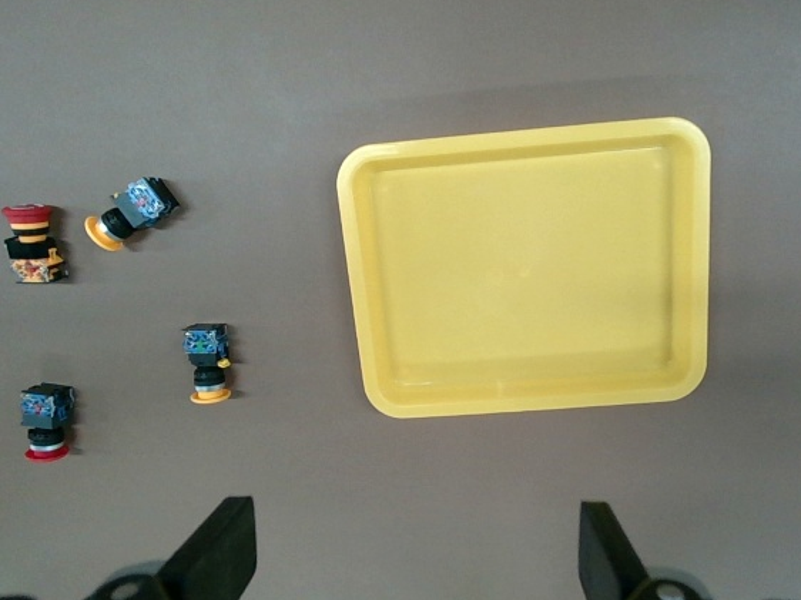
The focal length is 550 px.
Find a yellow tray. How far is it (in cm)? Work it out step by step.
Location: (530, 265)
Endpoints: (351, 284), (708, 255)
Size in the image = sqrt((708 - 351)**2 + (284 - 255)**2) = 358 px
True size ~ 33.3 cm
Depth = focal length * true size / size in the image = 550 * 33.3 / 358 = 51.2 cm
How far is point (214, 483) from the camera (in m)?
0.613
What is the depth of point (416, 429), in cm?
58.5
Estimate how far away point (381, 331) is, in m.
0.550
